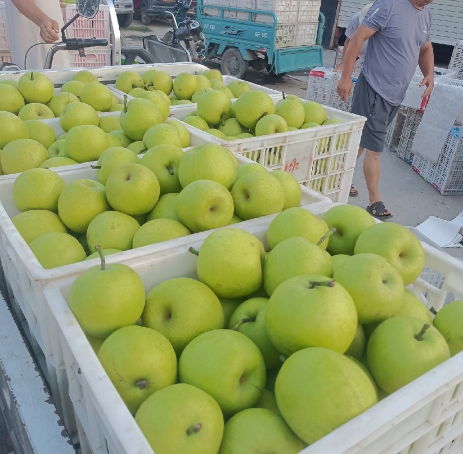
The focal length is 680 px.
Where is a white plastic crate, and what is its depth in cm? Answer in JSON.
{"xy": [305, 152], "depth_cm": 182.9}
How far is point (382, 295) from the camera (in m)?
1.283
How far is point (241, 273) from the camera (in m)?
1.337
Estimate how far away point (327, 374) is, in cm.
119.8
